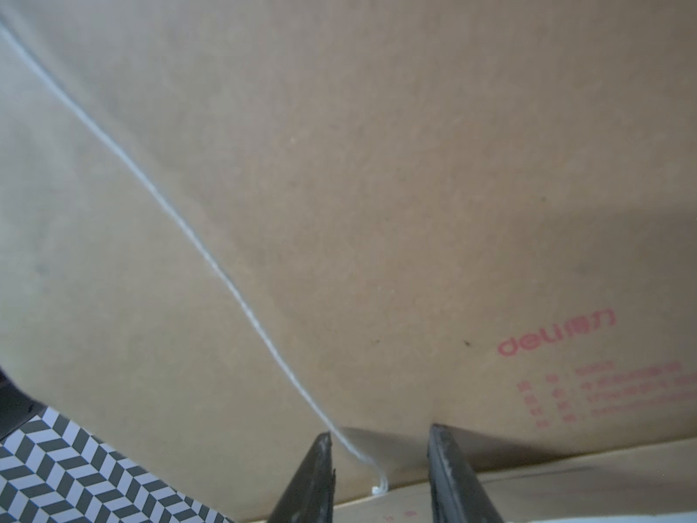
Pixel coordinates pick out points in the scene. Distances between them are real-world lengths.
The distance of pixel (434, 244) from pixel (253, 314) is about 5.2 centimeters.
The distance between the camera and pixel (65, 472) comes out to 47.3 centimeters.
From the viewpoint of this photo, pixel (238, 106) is 5.5 centimeters away.
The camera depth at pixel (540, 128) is 4.8 centimeters.
